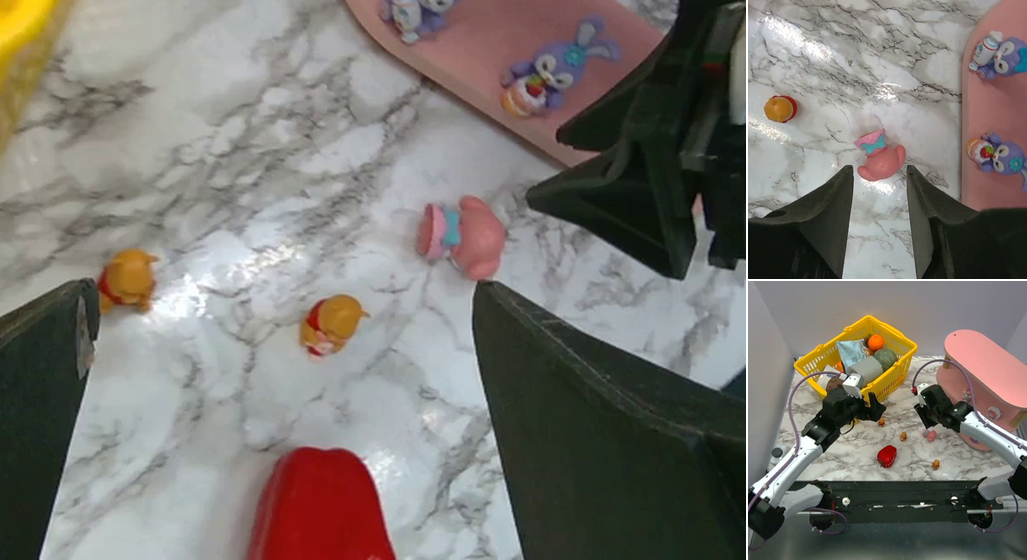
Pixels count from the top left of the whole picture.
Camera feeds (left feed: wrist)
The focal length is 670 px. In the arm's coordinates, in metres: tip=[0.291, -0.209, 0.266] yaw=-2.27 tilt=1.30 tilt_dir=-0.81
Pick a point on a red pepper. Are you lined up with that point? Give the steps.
Red pepper: pixel (322, 554)
Spot straight below the gripper: (135, 416)
Error right in the picture ≈ 0.084 m
Error up in the picture ≈ -0.066 m
Picture right, in the arm's axes = (cos(yaw), sin(yaw)) = (cos(-2.27), sin(-2.27)) = (-0.644, -0.765)
Picture up, in the arm's axes = (-sin(yaw), cos(yaw)) = (0.765, -0.644)
Move = error right × picture right + error up × picture up = 0.084 × (-0.644, -0.765) + (-0.066) × (0.765, -0.644) = (-0.105, -0.022) m
Target = tip + move = (0.291, -0.209) + (-0.105, -0.022) = (0.186, -0.231) m
Length of the move = √((-0.105)² + (-0.022)²) = 0.107 m
Lined up (within 0.02 m)? 0.107 ≥ 0.02, so no
